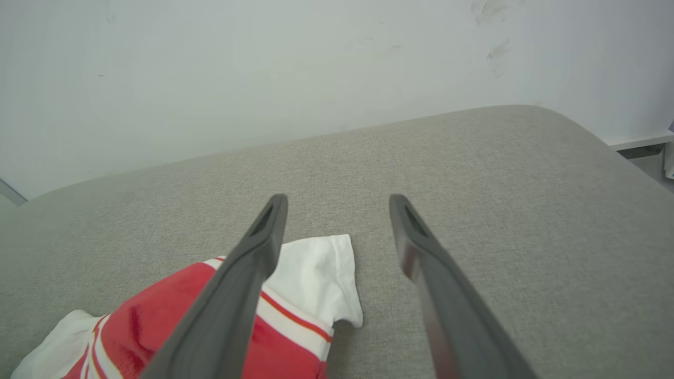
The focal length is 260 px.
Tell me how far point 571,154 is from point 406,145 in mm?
189

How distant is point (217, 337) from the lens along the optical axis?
0.056 m

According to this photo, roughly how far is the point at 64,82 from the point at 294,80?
539 millimetres

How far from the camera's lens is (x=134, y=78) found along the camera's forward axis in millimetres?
558

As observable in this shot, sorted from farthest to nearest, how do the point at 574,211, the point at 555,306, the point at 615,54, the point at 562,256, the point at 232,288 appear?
the point at 615,54
the point at 574,211
the point at 562,256
the point at 555,306
the point at 232,288

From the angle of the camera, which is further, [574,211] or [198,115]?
[198,115]

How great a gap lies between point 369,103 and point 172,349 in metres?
0.599

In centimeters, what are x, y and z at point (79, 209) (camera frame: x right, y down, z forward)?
(-43.2, 3.9, 41.7)

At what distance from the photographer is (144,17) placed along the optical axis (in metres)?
0.483

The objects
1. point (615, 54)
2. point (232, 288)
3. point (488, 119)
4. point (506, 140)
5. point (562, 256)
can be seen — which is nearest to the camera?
point (232, 288)

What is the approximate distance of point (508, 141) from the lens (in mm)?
324

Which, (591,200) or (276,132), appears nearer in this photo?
(591,200)

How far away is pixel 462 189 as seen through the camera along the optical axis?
0.273 metres

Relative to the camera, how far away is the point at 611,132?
0.629m

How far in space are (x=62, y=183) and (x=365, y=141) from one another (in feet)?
3.180

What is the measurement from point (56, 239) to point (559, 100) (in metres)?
1.005

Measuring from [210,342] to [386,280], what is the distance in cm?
18.1

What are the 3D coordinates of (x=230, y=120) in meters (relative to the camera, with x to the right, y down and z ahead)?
(-0.253, -0.161, 0.623)

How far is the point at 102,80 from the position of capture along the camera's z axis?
56.1 cm

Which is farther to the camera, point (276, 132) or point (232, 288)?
point (276, 132)

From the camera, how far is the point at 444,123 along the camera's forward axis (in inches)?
15.37

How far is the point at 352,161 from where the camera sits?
13.73 inches

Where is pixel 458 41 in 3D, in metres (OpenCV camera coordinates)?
(0.248, -0.292, 0.508)
